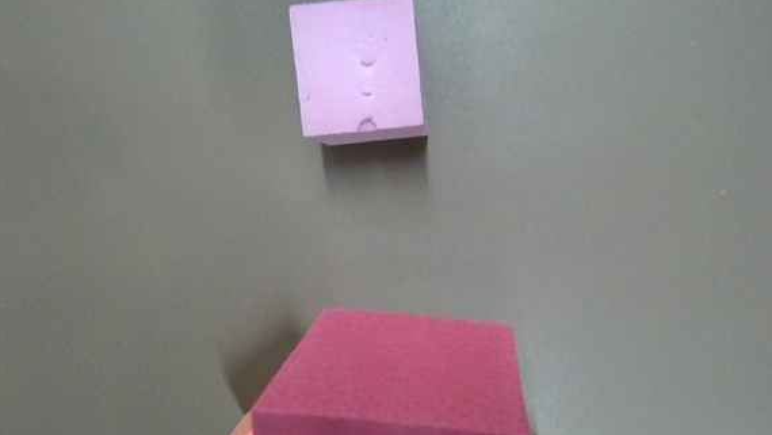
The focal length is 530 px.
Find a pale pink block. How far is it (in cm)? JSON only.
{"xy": [354, 45], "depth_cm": 25.0}
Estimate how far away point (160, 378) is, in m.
0.34
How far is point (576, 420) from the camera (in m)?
0.34
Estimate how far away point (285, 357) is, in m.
0.34
